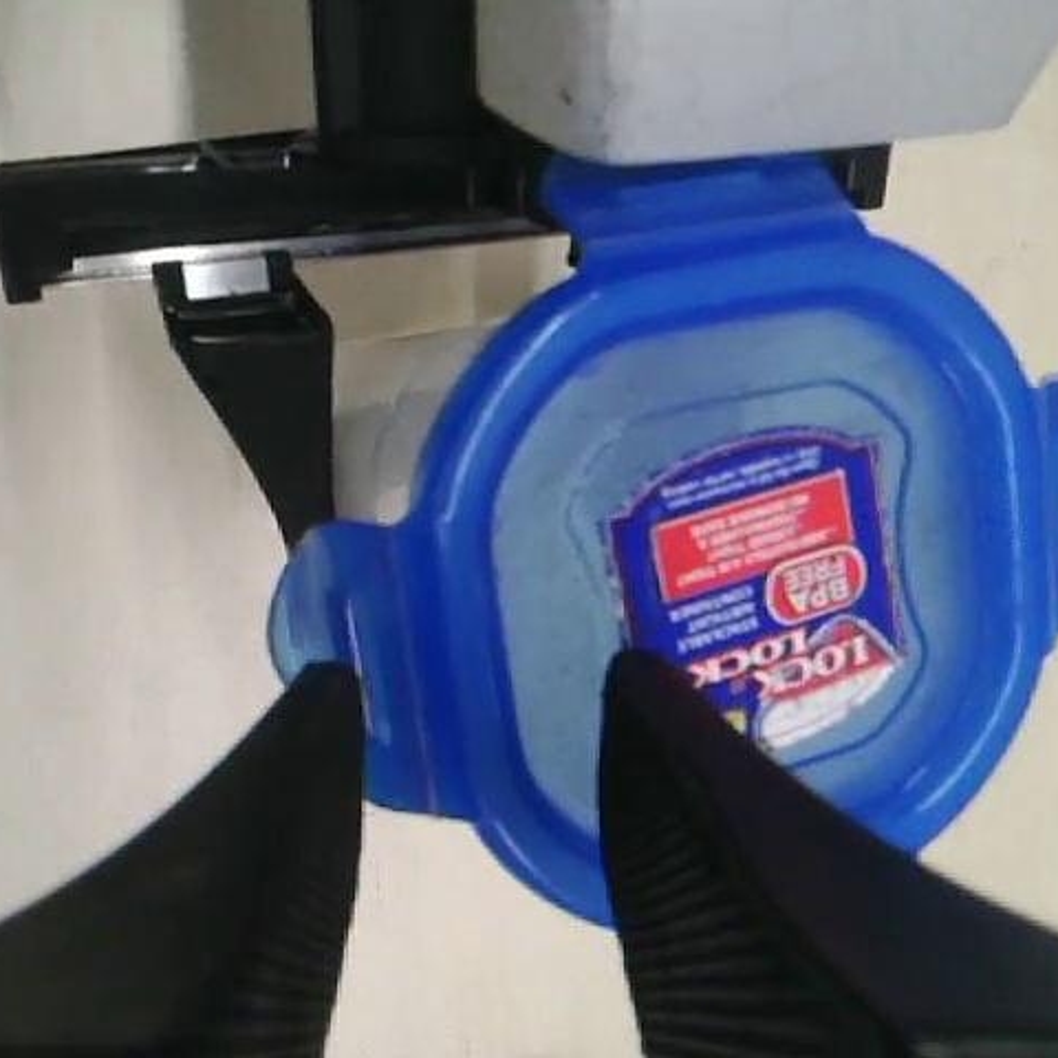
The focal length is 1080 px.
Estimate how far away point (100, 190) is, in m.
0.18
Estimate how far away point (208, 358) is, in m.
0.18
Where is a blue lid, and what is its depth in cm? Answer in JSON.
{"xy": [757, 452], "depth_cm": 13.1}
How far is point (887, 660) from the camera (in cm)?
14.0
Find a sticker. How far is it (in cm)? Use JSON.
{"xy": [750, 560], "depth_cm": 13.2}
